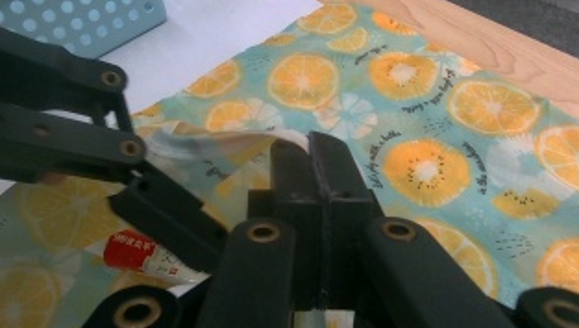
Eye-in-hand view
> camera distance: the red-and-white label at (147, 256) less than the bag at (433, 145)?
yes
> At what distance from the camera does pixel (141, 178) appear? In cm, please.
10.5
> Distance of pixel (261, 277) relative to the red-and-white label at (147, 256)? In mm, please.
169
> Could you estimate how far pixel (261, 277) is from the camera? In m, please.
0.061
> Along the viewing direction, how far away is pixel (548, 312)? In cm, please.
5.9
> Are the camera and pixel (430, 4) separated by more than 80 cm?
no
